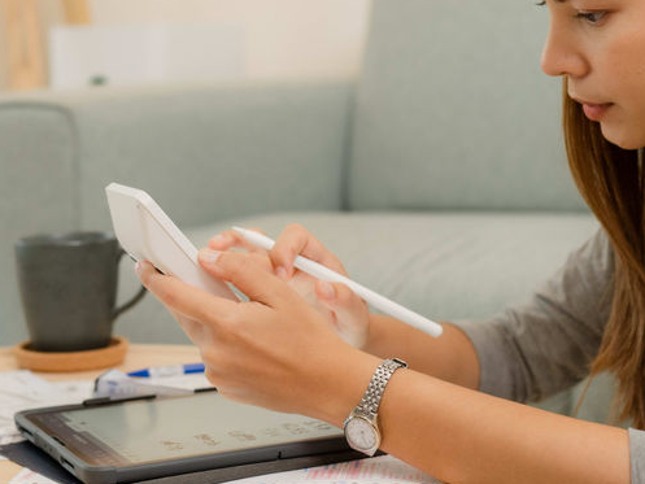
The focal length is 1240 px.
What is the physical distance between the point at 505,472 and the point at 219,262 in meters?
0.21

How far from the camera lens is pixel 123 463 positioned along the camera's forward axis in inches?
28.5

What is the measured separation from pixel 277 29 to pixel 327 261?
1882 mm

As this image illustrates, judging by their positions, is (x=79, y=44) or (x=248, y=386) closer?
(x=248, y=386)

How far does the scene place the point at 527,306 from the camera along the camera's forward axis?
1059mm

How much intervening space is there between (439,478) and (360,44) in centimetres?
197

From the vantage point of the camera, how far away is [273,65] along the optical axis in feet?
9.00

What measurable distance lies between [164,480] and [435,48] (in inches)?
60.1

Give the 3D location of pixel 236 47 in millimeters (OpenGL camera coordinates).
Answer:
(-175, 397, -2505)

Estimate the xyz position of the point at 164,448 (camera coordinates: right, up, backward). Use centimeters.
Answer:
(-10, -12, -76)

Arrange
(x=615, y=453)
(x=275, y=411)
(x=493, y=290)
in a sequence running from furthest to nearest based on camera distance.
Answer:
(x=493, y=290)
(x=275, y=411)
(x=615, y=453)

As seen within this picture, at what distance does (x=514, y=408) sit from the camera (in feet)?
2.36

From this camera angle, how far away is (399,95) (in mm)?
2173

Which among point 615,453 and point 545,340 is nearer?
point 615,453

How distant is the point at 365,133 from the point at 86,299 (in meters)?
1.22

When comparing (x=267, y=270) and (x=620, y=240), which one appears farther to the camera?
(x=620, y=240)

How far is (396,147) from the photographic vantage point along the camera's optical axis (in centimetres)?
216

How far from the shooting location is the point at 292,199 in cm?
216

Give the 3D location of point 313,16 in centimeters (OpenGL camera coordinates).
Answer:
(-2, 49, -267)

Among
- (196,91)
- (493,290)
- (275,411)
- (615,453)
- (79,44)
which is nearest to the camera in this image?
(615,453)

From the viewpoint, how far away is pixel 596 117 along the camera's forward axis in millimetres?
862

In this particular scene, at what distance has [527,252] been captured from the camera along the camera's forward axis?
1.56m

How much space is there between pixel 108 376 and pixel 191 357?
148 mm
